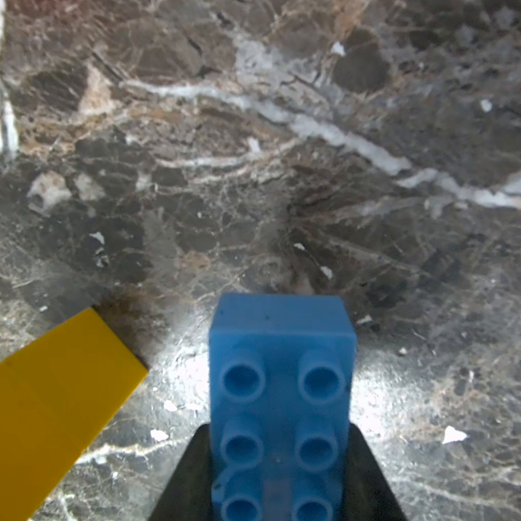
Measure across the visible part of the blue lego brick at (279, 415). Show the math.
Actual span ~ 3.0 cm
Edge pixels: (211, 415), (348, 415)
Apparent span = 348 - 211 = 137 px
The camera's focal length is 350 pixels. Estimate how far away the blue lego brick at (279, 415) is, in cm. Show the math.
Depth = focal length * actual span / apparent span = 350 * 3.0 / 137 = 7.7 cm
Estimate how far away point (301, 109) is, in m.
0.108
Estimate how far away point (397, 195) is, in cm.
10.9
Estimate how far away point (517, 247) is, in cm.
10.8
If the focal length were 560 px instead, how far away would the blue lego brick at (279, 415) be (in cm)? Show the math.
Depth = focal length * actual span / apparent span = 560 * 3.0 / 137 = 12.3 cm
